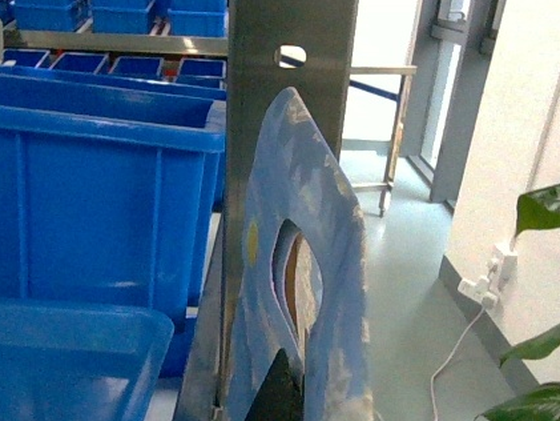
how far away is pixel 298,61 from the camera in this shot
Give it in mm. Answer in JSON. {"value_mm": 205}
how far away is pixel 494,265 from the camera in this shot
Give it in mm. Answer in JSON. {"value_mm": 1656}
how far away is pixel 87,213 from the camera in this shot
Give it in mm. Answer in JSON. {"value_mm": 391}
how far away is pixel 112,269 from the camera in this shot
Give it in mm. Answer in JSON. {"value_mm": 404}
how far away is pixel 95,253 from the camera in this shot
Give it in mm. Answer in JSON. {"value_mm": 399}
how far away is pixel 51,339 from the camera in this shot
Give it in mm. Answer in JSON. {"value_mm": 388}
